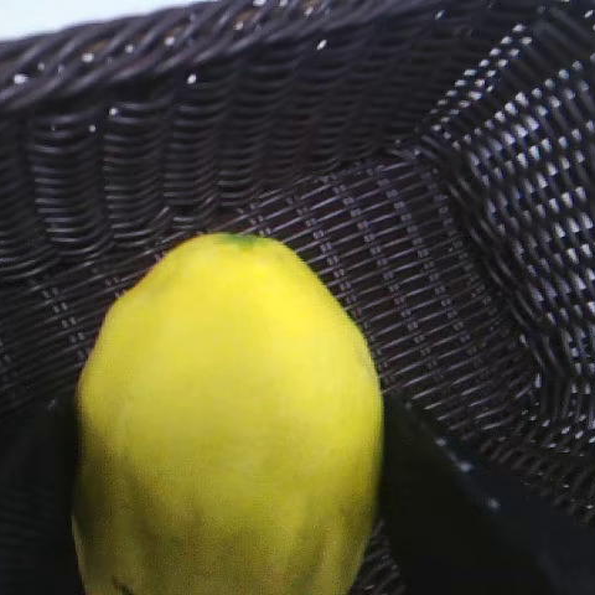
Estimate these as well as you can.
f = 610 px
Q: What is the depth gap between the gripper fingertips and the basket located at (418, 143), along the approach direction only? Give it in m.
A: 0.160 m.
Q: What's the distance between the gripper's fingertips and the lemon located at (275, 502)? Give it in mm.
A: 25 mm.
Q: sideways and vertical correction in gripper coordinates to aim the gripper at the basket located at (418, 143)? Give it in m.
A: Right by 0.082 m and up by 0.037 m.
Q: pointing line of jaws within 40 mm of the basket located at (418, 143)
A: No.
